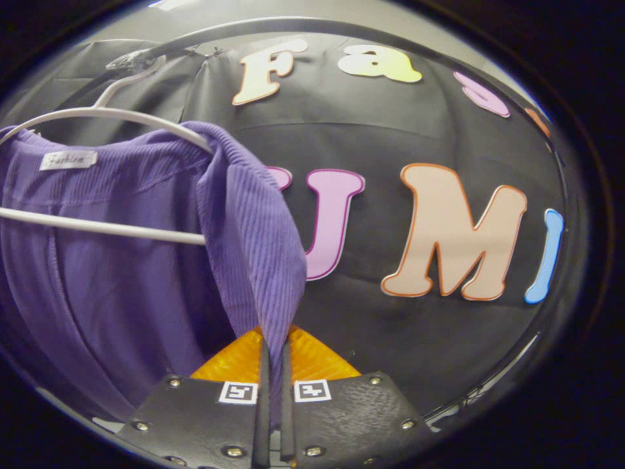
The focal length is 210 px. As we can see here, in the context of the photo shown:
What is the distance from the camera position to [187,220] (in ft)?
0.45

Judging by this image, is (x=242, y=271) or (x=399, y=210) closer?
(x=242, y=271)

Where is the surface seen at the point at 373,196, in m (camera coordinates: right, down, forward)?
(0.126, -0.087, 0.407)

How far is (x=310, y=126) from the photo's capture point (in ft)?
1.47

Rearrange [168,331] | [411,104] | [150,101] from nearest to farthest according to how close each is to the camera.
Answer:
[168,331], [411,104], [150,101]

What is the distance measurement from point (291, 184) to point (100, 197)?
411 millimetres

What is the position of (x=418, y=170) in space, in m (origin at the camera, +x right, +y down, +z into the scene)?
(0.207, -0.135, 0.342)

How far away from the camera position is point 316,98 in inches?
17.62

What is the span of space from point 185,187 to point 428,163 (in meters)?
0.40

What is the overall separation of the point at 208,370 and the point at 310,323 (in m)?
0.46

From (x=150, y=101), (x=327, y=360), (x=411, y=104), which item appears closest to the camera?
(x=327, y=360)

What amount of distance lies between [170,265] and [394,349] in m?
0.53

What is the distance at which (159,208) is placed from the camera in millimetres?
118

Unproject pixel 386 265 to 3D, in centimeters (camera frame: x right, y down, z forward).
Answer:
(15.5, 7.0, 40.9)

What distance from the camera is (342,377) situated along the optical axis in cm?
7.3

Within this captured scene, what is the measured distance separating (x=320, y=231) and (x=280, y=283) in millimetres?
344

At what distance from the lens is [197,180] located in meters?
0.14

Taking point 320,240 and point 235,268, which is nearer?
point 235,268

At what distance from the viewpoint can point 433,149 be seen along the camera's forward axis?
0.36m

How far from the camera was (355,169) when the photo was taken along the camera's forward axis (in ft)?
1.36

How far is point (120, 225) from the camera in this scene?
95mm

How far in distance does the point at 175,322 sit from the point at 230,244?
0.09 metres

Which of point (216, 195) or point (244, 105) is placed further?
point (244, 105)
